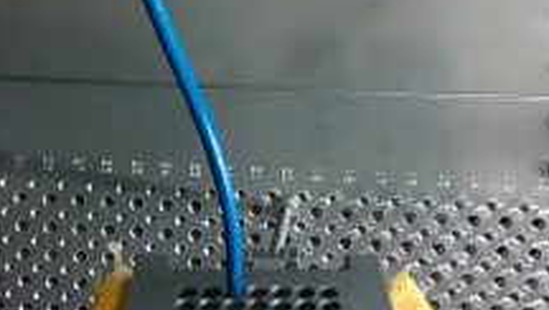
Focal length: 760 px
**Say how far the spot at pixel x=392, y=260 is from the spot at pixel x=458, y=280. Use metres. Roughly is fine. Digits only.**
0.04

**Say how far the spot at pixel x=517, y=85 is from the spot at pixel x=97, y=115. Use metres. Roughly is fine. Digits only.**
0.26

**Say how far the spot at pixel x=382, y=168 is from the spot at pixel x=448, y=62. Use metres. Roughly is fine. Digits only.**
0.08

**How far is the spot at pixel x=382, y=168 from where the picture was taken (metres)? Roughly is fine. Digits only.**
0.49

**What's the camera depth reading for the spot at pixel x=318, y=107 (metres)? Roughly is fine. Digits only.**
0.49

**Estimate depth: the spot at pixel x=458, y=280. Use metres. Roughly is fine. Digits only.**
0.50

